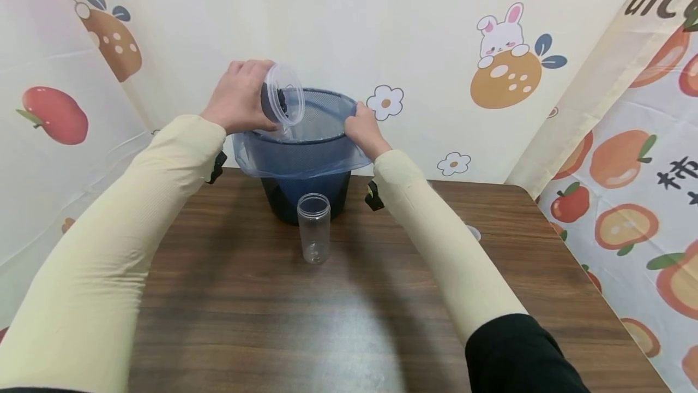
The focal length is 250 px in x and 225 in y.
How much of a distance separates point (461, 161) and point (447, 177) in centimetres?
6.9

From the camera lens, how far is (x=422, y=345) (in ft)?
1.38

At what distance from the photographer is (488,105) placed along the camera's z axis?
0.58m

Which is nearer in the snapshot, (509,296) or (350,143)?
(509,296)

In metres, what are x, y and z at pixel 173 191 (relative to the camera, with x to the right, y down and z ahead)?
(-0.177, -0.006, 0.255)

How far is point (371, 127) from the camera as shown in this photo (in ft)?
1.27

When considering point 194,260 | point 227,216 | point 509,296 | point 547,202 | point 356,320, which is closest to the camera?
point 509,296

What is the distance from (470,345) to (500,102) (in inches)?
22.59

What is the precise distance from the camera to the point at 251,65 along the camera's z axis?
36.2 centimetres

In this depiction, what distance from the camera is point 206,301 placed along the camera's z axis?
44.7 centimetres

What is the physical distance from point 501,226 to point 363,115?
47.8cm

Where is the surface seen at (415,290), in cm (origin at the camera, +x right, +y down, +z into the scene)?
(12.8, 20.0, 49.0)

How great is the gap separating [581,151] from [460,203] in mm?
302

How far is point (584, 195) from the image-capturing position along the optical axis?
1.986ft

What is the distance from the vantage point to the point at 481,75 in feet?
1.77

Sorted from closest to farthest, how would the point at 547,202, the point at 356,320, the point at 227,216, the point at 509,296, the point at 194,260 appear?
1. the point at 509,296
2. the point at 356,320
3. the point at 194,260
4. the point at 227,216
5. the point at 547,202

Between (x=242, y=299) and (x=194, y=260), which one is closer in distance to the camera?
(x=242, y=299)

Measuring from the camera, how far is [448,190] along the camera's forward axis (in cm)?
72.7

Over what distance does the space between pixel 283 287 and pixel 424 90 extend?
0.54 meters

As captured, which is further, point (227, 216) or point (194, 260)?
point (227, 216)

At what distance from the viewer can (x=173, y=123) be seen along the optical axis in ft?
0.92

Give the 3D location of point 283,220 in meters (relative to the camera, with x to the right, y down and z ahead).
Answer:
(-0.159, 0.064, 0.614)

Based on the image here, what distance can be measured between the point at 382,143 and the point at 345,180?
23.3cm
